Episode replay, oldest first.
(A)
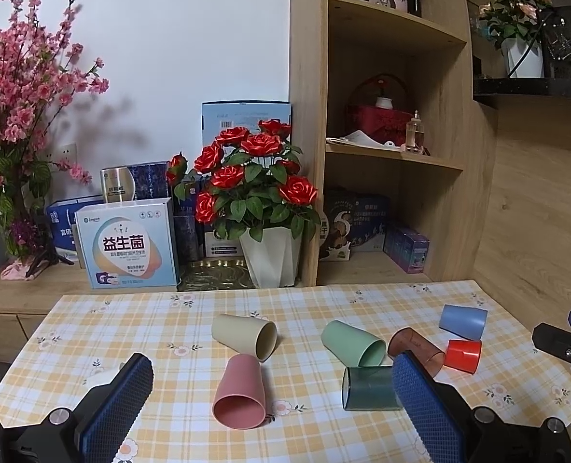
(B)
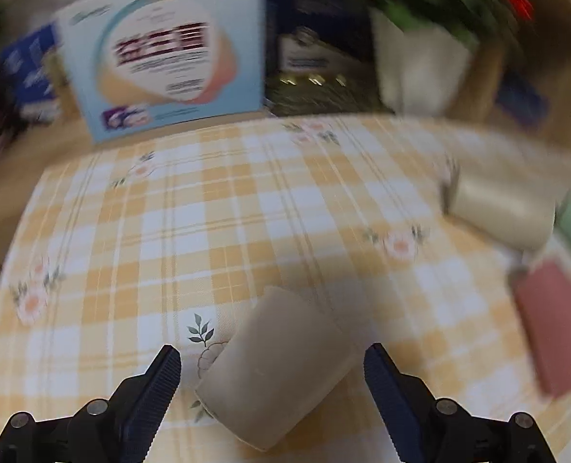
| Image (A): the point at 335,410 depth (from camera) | 38 centimetres |
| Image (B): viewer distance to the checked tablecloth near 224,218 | 24 centimetres |
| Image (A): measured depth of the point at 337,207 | 91 centimetres |
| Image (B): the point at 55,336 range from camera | 16 centimetres |
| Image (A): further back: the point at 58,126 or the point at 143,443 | the point at 58,126 |
